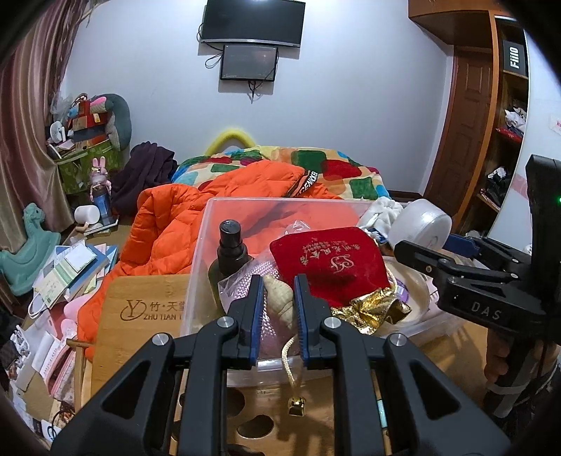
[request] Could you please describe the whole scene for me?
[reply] A clear plastic bin filled with assorted items stands on a wooden surface in a cluttered room, with black gripper parts in the foreground. Behind it are a bright orange padded item and a colourful patterned cover. Dark screens hang on the pale wall, with curtains on the left and shelving on the right.
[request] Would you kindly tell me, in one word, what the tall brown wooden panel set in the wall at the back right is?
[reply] Door
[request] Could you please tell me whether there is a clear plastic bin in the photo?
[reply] Yes, there is a clear plastic bin in the photo.
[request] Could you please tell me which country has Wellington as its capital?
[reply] New Zealand
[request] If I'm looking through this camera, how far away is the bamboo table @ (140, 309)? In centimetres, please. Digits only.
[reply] 16.5
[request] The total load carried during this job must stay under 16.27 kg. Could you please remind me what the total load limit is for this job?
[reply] The total load must stay under 16.27 kg.
